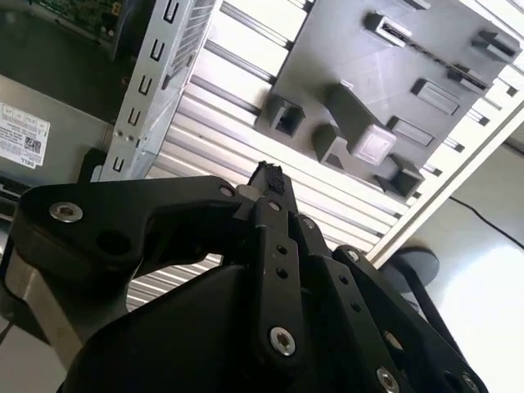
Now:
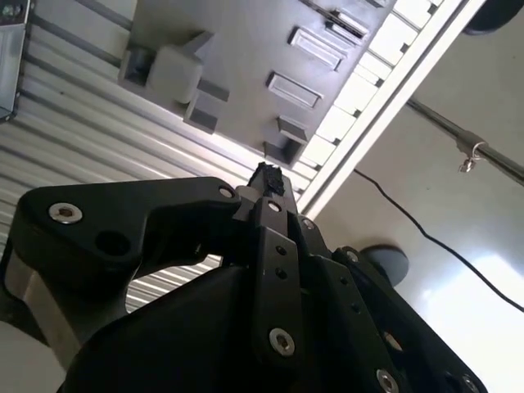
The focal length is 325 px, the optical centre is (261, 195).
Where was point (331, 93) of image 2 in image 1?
[443, 134]
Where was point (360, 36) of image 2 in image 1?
[483, 87]
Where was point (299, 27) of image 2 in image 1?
[426, 80]
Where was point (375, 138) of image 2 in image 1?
[473, 170]
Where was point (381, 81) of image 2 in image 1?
[487, 120]
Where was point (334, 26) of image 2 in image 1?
[462, 80]
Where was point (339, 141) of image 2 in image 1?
[440, 172]
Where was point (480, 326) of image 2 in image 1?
[505, 324]
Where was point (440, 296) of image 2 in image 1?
[467, 296]
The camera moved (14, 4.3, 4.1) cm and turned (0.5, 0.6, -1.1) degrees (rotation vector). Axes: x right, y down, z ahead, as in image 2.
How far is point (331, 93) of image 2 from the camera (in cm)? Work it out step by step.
Match in image 1: (443, 134)
Lens distortion: small
With the camera's turn undone = (443, 134) rotated by (-0.5, -0.6, 1.1) degrees = (439, 141)
Shift in x = 439 - 331 = 108 px
Pixels from centre = 439 - 261 = 178 px
Depth = (focal length * move right - pixels from centre * move ahead) / shift = (325 * 14 - 178 * 4.1) / 108 = (4550 - 729.8) / 108 = 3820.2 / 108 = 35.4 cm
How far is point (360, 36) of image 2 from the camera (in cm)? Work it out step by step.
Match in image 1: (483, 87)
Lens distortion: small
With the camera's turn undone = (483, 87) rotated by (-0.5, -0.6, 1.1) degrees = (479, 95)
Shift in x = 479 - 360 = 119 px
Pixels from centre = 479 - 261 = 218 px
Depth = (focal length * move right - pixels from centre * move ahead) / shift = (325 * 14 - 218 * 4.1) / 119 = (4550 - 893.8) / 119 = 3656.2 / 119 = 30.7 cm
